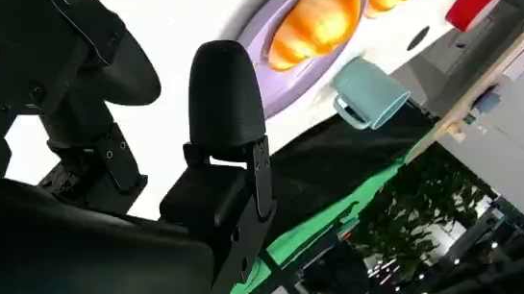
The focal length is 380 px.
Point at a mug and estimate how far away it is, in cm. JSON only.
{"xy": [371, 92], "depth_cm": 56.1}
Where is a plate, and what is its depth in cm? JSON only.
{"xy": [249, 29], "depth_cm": 31.6}
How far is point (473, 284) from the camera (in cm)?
397.1
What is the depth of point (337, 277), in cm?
284.7
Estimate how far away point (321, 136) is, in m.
1.068
